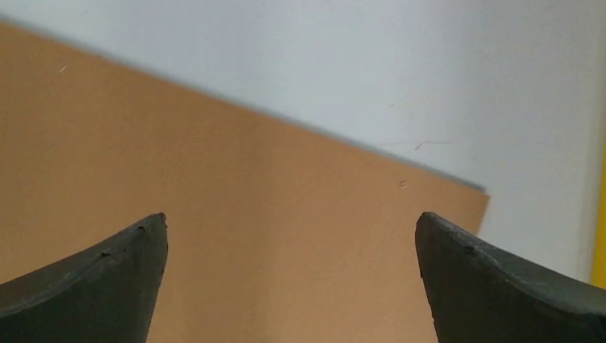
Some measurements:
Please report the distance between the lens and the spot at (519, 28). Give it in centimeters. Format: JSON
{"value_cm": 33.4}

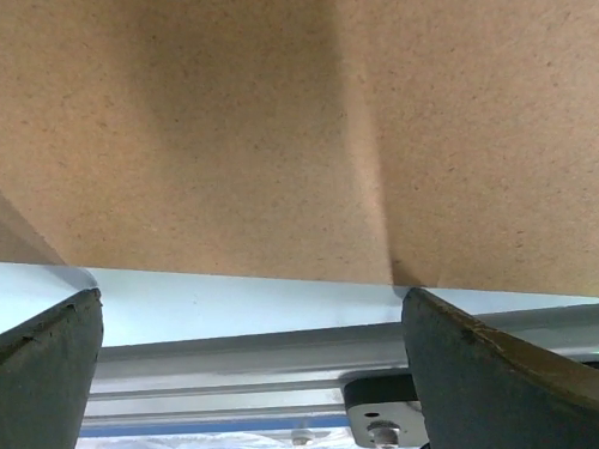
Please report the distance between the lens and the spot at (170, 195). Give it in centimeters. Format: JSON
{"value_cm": 10.8}

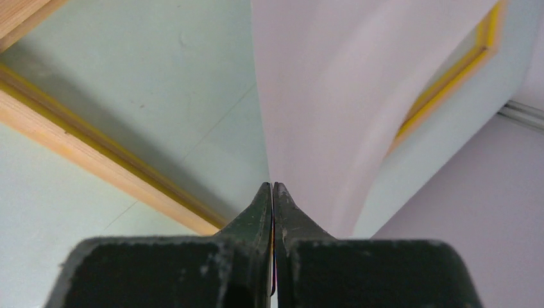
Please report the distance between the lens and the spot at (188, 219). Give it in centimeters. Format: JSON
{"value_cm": 24.1}

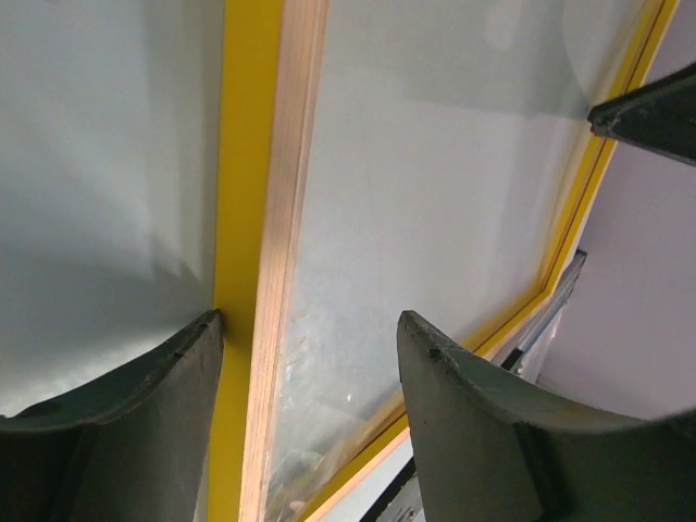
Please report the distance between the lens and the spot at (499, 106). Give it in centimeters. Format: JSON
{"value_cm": 25.3}

